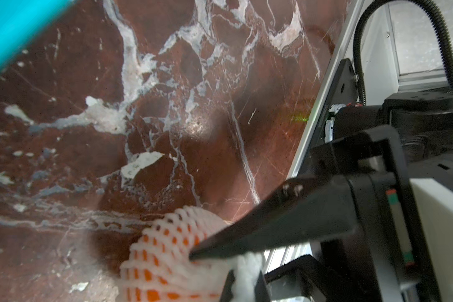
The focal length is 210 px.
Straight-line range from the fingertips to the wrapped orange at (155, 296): 5 centimetres.
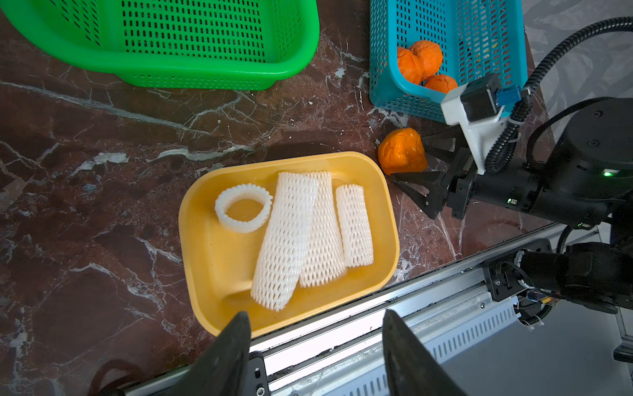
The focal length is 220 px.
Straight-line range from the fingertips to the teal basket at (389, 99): 32 centimetres.
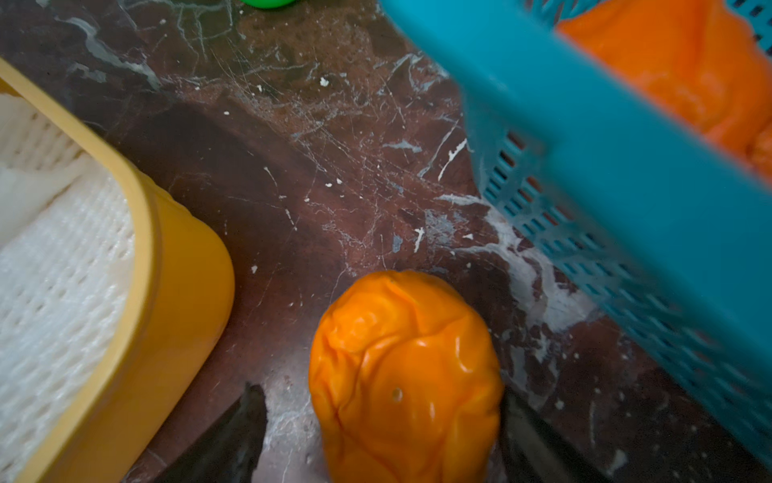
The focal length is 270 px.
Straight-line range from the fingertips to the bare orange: 2 centimetres.
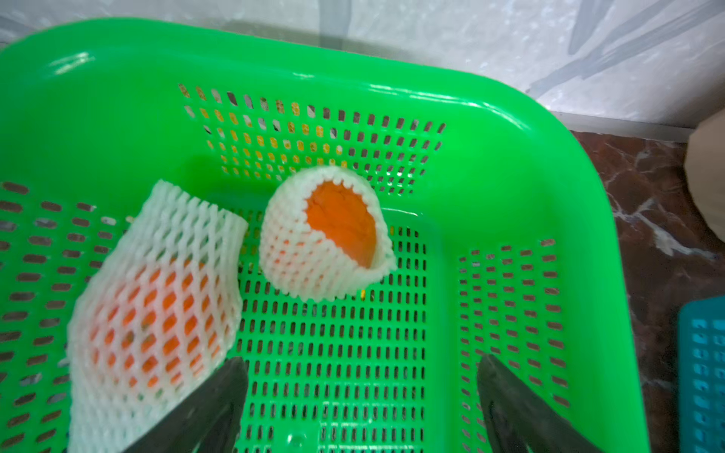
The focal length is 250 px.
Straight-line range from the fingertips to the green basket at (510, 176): 11 centimetres.
